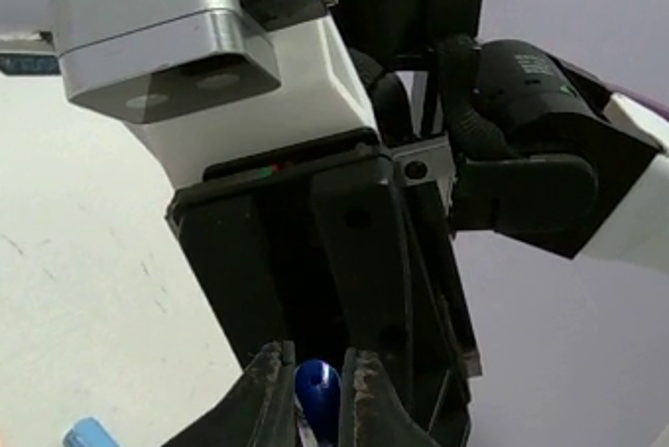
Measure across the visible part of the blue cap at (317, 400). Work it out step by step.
Real size ≈ 1.4 cm
Edge pixels: (317, 361), (317, 438)
Size in the image = 438 - 361 = 77 px
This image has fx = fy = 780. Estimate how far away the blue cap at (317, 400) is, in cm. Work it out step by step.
Distance from the camera = focal length × real size / size in the image = 780 × 1.4 / 77 = 14.2 cm
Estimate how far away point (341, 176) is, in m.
0.194
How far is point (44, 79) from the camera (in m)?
0.815
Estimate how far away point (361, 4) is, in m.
0.242
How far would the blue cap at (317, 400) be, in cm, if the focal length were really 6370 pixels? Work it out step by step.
Distance from the camera = focal length × real size / size in the image = 6370 × 1.4 / 77 = 115.8 cm
